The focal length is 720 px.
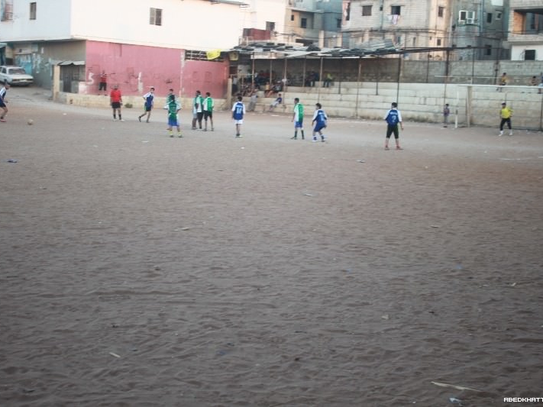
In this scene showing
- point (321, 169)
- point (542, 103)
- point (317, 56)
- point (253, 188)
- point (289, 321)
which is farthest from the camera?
point (317, 56)

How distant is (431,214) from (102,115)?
28.6m

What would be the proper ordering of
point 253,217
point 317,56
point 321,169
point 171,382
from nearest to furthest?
point 171,382 → point 253,217 → point 321,169 → point 317,56

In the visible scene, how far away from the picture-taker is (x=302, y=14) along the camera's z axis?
71.6 m

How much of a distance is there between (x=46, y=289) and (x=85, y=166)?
931 centimetres

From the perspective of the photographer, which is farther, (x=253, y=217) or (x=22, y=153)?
(x=22, y=153)

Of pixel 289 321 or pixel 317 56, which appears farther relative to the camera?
pixel 317 56

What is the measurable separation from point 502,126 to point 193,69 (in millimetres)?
25432

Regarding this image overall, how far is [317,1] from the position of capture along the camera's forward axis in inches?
2845

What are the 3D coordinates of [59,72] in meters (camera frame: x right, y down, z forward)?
(-14.37, -8.92, 48.59)

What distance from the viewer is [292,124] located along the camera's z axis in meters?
37.6

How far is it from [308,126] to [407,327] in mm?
31355

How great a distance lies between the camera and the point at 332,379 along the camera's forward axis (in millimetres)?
4653

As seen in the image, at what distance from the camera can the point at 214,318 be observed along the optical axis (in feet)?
18.9

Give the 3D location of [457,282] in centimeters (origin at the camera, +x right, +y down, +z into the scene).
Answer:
(187, 79, 719)

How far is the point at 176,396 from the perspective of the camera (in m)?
4.29

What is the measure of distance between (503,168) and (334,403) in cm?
1568

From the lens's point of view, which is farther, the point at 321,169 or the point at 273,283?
the point at 321,169

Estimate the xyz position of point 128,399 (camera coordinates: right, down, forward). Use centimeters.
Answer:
(-84, 116, 422)

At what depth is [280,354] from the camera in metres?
5.06

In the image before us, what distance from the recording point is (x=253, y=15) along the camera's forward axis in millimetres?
67933

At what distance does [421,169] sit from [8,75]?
130 ft

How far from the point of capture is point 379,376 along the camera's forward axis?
15.5 ft
